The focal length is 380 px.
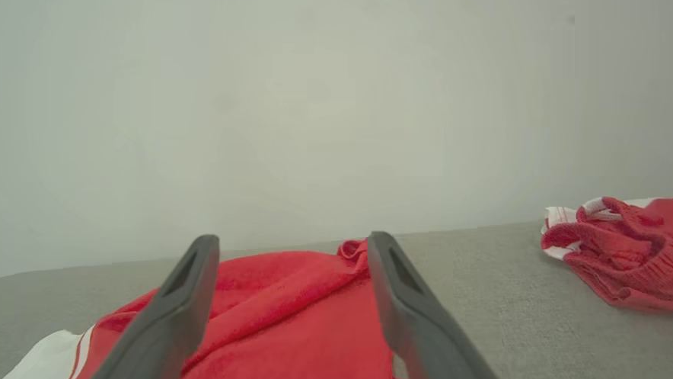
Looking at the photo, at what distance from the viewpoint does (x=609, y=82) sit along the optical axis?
52.5 cm

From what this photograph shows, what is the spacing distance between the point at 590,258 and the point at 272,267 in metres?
0.266

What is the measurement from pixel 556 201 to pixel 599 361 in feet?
1.278

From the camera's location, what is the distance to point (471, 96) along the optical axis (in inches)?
21.59

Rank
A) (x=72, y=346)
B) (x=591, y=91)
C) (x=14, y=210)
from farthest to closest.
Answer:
(x=14, y=210) → (x=591, y=91) → (x=72, y=346)

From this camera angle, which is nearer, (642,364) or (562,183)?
(642,364)

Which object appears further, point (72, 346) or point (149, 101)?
point (149, 101)

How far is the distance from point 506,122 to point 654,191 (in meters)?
0.237

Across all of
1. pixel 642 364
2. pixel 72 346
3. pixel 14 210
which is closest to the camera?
pixel 642 364

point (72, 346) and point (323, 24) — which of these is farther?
point (323, 24)

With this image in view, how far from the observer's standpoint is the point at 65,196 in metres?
0.650

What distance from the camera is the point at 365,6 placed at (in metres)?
0.531

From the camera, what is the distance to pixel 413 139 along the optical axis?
57.2cm

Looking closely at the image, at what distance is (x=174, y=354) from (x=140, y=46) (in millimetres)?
617

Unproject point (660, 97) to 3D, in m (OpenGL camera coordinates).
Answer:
(0.422, 0.119, -0.522)

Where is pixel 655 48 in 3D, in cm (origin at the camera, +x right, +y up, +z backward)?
(40.0, 17.6, -50.7)

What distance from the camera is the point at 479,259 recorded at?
1.205 ft

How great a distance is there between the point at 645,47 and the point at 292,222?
1.737 ft

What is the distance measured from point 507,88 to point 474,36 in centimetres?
8.2

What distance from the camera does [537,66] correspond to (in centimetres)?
53.0

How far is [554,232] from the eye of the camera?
1.139 feet

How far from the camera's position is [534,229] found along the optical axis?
1.381 ft

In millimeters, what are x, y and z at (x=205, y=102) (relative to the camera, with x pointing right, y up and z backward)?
(-203, 134, -585)
